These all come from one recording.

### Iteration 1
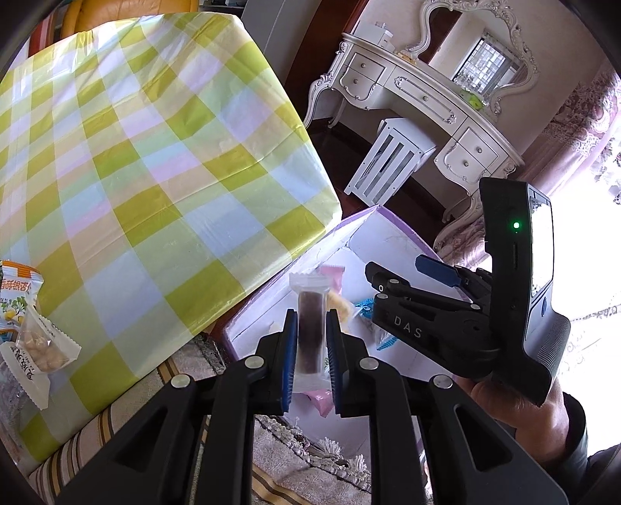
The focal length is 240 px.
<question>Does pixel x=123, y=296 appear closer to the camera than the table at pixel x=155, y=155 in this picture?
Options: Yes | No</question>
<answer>Yes</answer>
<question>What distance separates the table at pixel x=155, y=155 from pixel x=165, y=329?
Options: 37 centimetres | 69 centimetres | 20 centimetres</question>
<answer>20 centimetres</answer>
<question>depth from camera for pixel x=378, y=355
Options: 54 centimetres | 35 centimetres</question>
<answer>35 centimetres</answer>

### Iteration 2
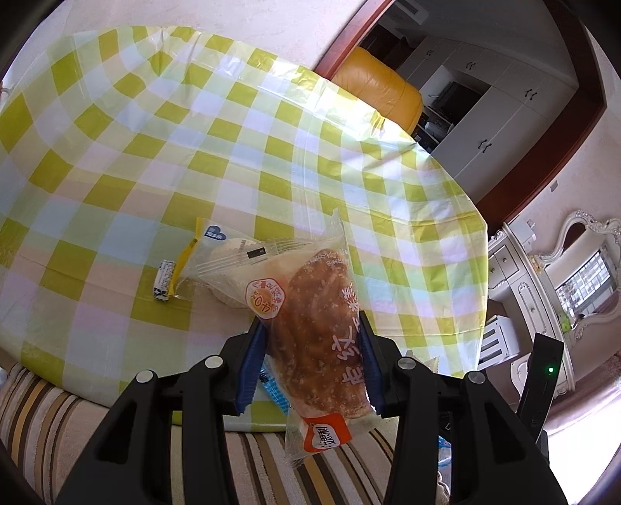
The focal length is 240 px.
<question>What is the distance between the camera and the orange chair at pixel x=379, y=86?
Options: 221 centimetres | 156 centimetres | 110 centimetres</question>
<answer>110 centimetres</answer>
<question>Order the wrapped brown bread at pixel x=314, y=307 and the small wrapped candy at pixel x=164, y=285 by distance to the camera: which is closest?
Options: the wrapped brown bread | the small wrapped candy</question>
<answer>the wrapped brown bread</answer>
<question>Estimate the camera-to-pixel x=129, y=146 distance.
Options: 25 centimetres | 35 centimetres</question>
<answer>25 centimetres</answer>
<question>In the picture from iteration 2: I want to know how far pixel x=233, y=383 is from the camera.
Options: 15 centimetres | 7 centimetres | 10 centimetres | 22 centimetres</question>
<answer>7 centimetres</answer>

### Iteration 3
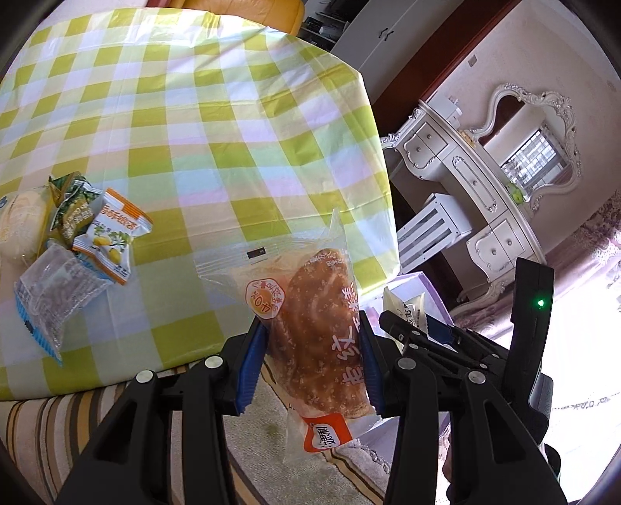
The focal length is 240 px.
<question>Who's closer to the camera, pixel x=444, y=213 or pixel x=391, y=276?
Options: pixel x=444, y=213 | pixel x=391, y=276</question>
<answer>pixel x=391, y=276</answer>
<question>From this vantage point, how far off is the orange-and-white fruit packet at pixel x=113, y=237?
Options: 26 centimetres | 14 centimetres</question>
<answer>14 centimetres</answer>
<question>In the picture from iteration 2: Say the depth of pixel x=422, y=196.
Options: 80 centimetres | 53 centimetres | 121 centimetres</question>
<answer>53 centimetres</answer>
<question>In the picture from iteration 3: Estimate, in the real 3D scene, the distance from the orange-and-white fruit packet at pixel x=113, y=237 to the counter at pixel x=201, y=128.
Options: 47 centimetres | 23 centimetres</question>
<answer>23 centimetres</answer>
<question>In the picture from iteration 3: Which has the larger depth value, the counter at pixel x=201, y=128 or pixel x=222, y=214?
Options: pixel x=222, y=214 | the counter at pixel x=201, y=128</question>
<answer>the counter at pixel x=201, y=128</answer>
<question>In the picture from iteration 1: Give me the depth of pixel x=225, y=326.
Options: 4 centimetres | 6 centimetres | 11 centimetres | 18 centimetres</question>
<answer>18 centimetres</answer>
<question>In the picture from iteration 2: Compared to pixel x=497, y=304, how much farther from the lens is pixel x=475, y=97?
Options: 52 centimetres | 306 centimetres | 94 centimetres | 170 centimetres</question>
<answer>52 centimetres</answer>
